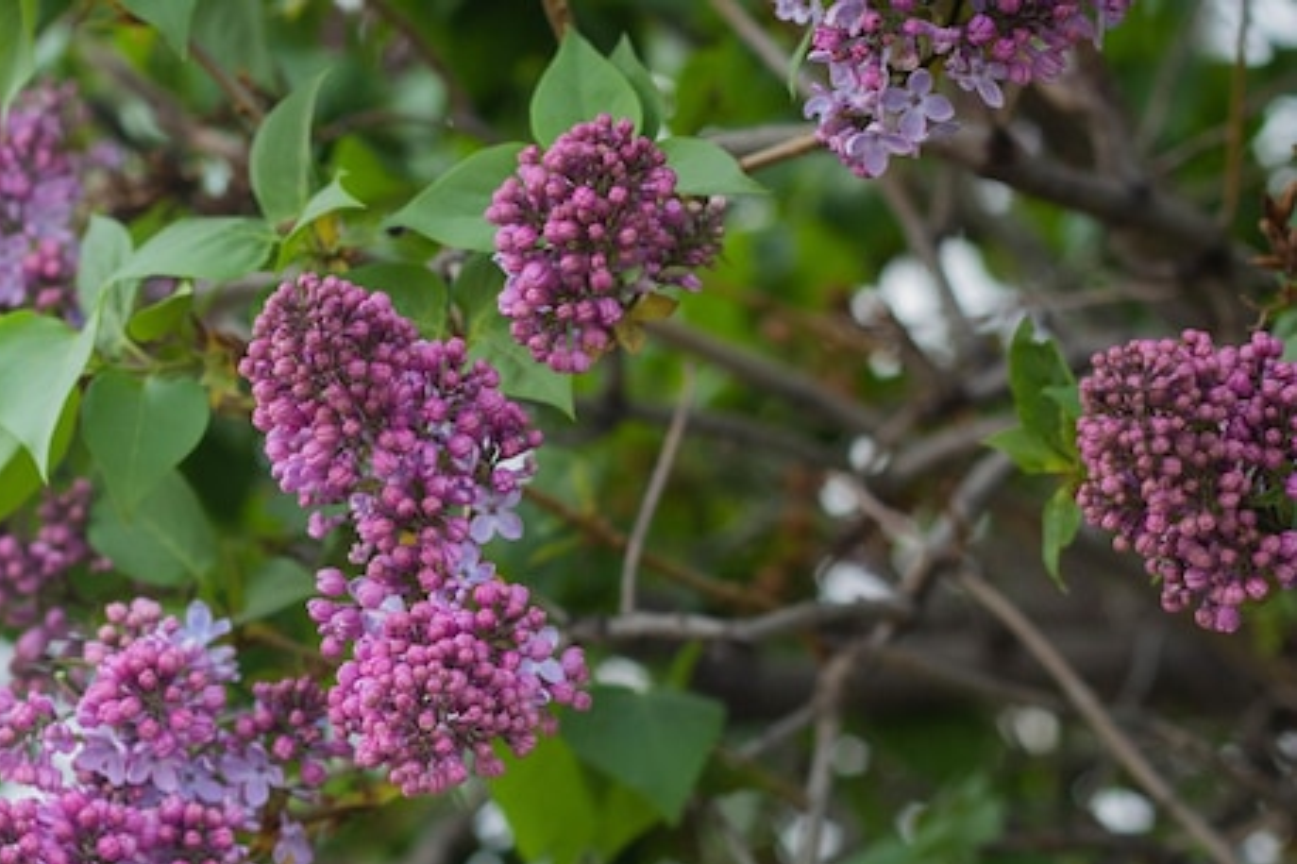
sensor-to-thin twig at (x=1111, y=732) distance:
1156 millimeters
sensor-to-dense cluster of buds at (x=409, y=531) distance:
847 millimeters
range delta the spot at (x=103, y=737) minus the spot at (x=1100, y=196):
-240 millimeters
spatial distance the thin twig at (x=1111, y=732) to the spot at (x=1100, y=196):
162 millimeters
